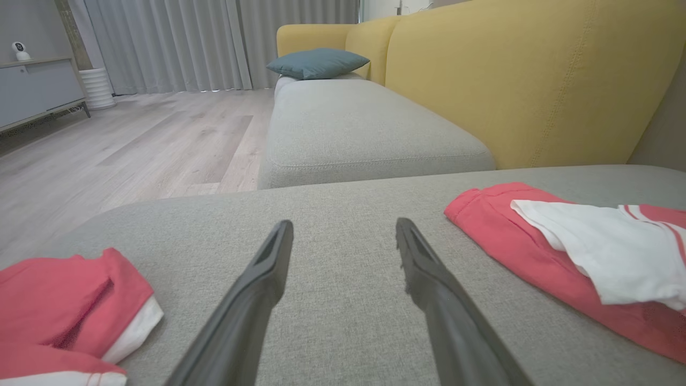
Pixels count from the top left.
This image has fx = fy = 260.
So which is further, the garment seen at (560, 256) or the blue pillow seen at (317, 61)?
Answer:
the blue pillow
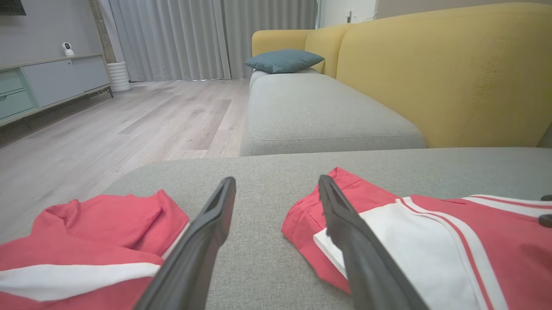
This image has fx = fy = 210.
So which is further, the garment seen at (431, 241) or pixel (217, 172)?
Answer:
pixel (217, 172)
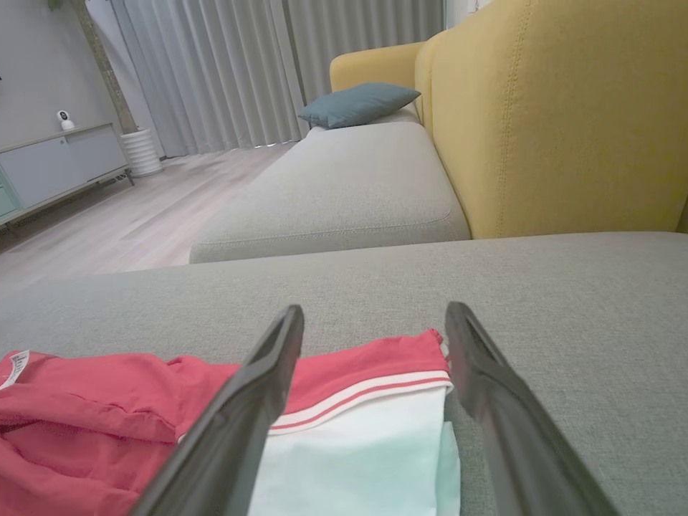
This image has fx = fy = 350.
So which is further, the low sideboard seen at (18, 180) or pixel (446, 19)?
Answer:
pixel (446, 19)
